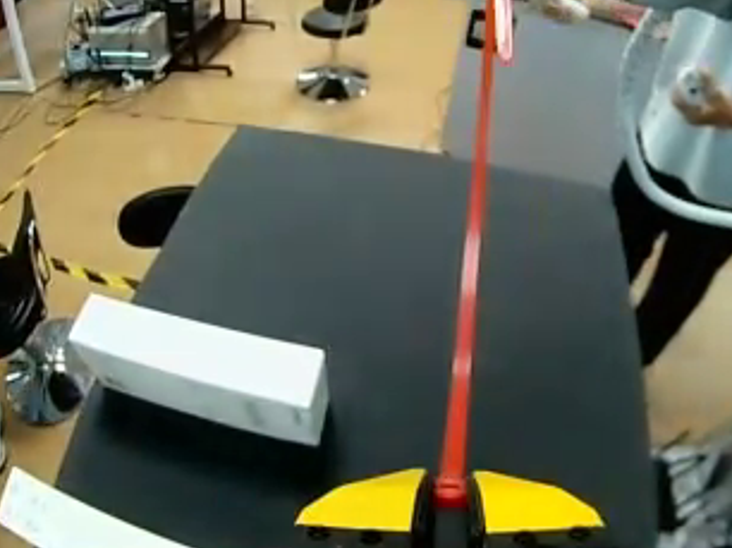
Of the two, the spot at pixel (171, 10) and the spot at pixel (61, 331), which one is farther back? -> spot at pixel (171, 10)
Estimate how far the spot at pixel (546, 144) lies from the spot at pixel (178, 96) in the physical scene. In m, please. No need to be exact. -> 1.8
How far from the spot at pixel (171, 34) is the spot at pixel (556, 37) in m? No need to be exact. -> 2.0
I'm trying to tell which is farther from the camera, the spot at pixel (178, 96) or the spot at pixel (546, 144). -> spot at pixel (178, 96)
